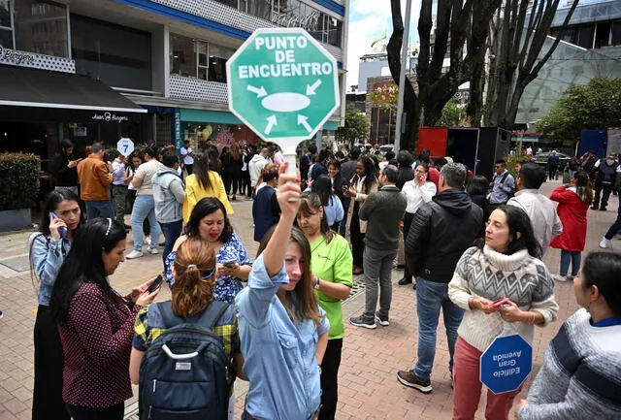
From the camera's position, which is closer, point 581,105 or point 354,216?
point 354,216

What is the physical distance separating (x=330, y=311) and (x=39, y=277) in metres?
1.86

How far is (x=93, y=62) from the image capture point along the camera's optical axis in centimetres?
1642

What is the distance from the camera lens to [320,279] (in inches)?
108

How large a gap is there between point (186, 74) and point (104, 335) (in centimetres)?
1966

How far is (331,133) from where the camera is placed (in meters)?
34.7

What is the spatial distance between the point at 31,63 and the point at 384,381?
14.4 meters

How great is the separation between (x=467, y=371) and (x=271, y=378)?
1558mm

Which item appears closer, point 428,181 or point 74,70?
point 428,181

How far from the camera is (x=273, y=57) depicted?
1671 millimetres

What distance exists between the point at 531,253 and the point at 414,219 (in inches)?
44.4

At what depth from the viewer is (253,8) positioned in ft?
74.2

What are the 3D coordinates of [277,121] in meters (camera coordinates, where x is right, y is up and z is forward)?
(-0.13, 0.34, 1.68)

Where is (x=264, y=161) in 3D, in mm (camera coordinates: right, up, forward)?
(-1167, 1228, 11094)

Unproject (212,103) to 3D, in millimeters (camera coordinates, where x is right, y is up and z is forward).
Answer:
(-4587, 5021, 20609)

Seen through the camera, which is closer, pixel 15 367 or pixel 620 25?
pixel 15 367

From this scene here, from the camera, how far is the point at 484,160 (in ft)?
41.7

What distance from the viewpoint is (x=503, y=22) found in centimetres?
1673

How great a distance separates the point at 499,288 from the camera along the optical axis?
107 inches

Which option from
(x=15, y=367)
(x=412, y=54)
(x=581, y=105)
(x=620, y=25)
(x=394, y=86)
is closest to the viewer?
(x=15, y=367)

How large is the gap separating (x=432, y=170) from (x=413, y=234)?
13.8 feet

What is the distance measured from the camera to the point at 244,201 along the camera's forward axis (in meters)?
13.9

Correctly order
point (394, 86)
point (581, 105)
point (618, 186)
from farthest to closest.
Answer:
point (394, 86) → point (581, 105) → point (618, 186)
